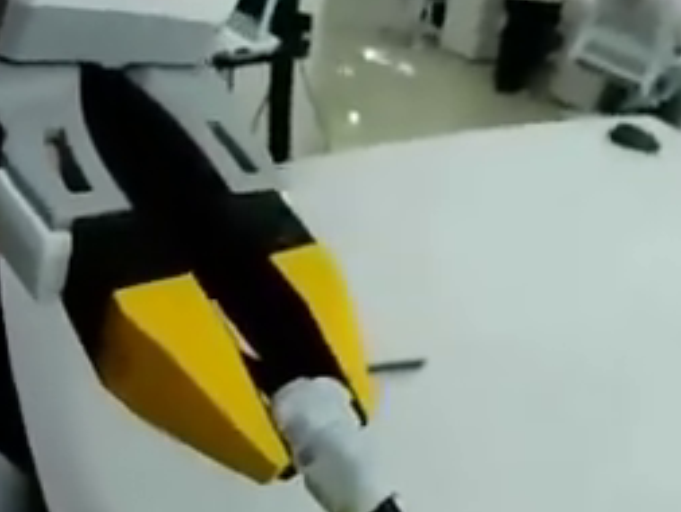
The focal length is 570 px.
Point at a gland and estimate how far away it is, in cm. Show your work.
Position in the image: (318, 443)
Edge pixels: (297, 467), (367, 432)
Apparent size = sqrt((367 - 297)**2 + (467 - 432)**2) = 78 px
Actual size ~ 1.6 cm
Distance from the camera = focal length * actual size / apparent size = 570 * 1.6 / 78 = 11.7 cm
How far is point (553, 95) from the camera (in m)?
3.441
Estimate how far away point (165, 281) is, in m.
0.111
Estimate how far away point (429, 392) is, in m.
0.404
